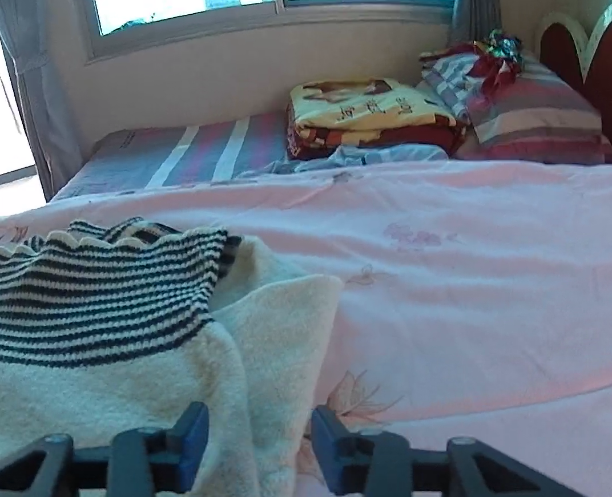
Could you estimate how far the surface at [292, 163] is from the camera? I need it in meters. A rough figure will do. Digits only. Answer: 1.1
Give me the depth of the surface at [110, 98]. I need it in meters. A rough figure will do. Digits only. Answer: 1.7
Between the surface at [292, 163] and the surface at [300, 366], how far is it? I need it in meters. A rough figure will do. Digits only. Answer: 0.9
